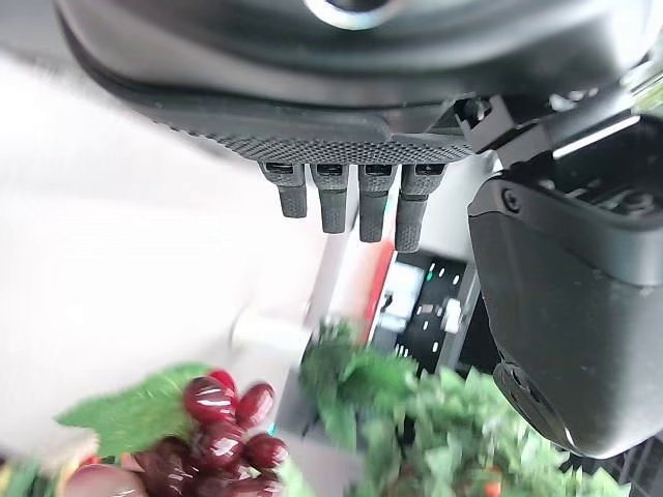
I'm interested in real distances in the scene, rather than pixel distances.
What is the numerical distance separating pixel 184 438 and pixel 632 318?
23.2 cm

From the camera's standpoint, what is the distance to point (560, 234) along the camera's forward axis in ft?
0.204

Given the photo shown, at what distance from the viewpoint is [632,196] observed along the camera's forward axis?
5.7 cm

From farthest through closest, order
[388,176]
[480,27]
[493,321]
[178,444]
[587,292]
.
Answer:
[178,444] → [388,176] → [493,321] → [587,292] → [480,27]

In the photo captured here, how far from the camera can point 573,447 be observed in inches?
3.38

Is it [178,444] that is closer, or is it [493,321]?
[493,321]

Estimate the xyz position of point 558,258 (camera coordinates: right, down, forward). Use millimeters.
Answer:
(43, 0, 65)

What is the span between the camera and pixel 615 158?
2.34 inches

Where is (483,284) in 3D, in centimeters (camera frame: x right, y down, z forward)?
(3.8, 0.7, 8.9)

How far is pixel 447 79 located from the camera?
5.0 cm

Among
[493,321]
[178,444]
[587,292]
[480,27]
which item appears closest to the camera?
[480,27]

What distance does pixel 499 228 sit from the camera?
7.4cm

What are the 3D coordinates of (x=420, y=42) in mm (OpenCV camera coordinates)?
(10, -30, 44)

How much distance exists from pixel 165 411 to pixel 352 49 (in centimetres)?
23.1

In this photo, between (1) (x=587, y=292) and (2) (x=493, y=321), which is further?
(2) (x=493, y=321)

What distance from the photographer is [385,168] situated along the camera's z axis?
0.122 metres

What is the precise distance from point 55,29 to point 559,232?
23.76 inches

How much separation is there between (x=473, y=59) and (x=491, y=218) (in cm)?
3.8

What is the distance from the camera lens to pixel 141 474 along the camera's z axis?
0.187 m

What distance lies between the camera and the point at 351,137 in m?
0.065

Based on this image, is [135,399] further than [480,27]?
Yes

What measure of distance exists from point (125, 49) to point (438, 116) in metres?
0.052

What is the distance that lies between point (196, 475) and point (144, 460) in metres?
0.032
